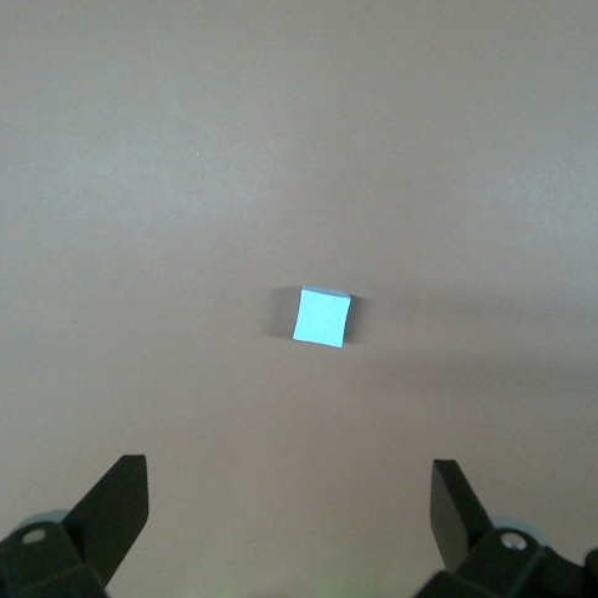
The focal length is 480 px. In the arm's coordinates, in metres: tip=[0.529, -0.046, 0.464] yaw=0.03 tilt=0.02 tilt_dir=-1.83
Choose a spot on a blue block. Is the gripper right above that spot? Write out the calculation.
Blue block: pixel (324, 318)
Where the gripper would land: (314, 320)
Error right in the picture ≈ 0.013 m
Error up in the picture ≈ 0.003 m
Picture right, in the arm's axes = (cos(yaw), sin(yaw)) = (cos(0.03), sin(0.03)) = (1.000, 0.030)
Picture up, in the arm's axes = (-sin(yaw), cos(yaw)) = (-0.030, 1.000)
Move = error right * picture right + error up * picture up = 0.013 * (1.000, 0.030) + 0.003 * (-0.030, 1.000) = (0.013, 0.003) m
Target = tip + move = (0.529, -0.046) + (0.013, 0.003) = (0.542, -0.043) m
Length of the move = sqrt(0.013^2 + 0.003^2) = 0.013 m
Lined up (within 0.02 m)? 0.013 < 0.02, so yes
